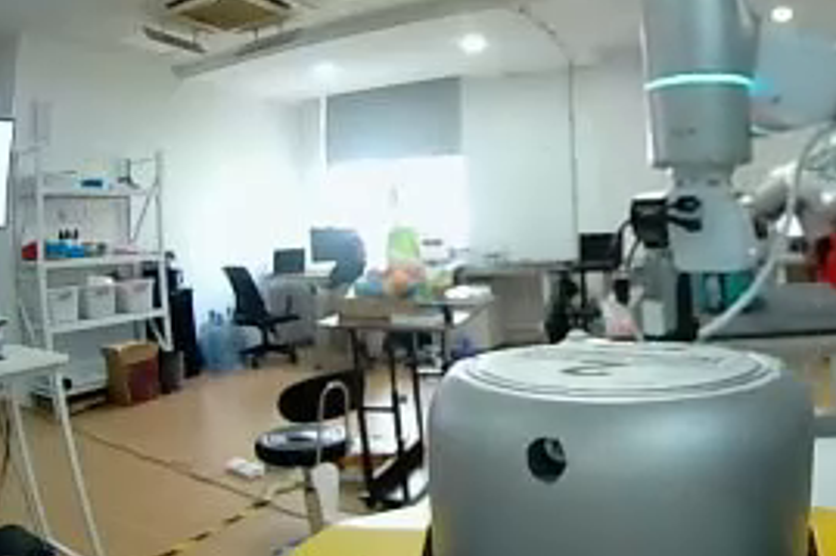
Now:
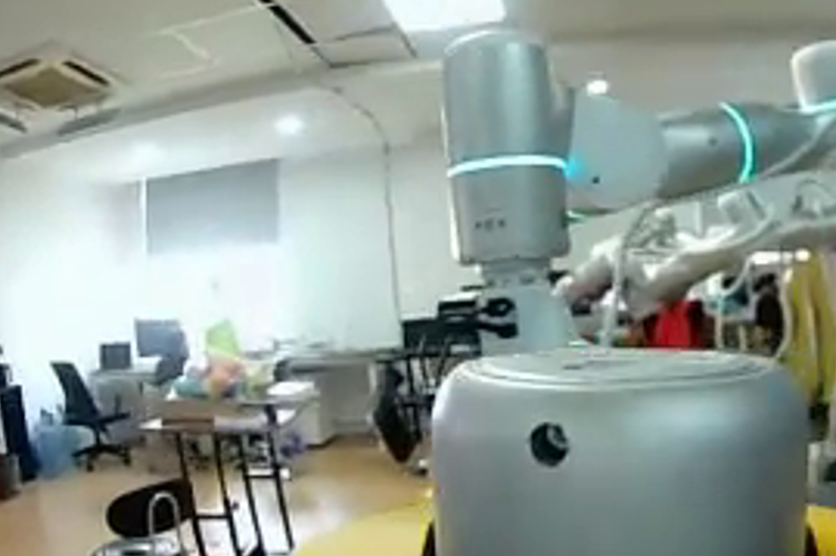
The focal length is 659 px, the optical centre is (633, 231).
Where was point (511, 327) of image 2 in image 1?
[696, 223]
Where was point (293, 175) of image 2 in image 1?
[476, 91]
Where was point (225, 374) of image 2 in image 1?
[405, 275]
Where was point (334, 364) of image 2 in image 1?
[507, 274]
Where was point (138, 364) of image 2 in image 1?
[311, 269]
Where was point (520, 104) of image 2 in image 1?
[712, 26]
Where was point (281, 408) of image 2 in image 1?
[457, 309]
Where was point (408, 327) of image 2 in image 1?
[586, 240]
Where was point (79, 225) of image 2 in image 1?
[257, 138]
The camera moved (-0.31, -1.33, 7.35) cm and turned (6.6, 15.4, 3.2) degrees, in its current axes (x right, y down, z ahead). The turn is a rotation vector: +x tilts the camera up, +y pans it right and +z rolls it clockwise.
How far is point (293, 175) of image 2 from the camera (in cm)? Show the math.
In image 1: (476, 91)
Lens distortion: too large to triangulate
Depth ≈ 463.9 cm
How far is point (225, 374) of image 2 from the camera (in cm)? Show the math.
In image 1: (405, 275)
Lens distortion: too large to triangulate
Depth ≈ 192.2 cm
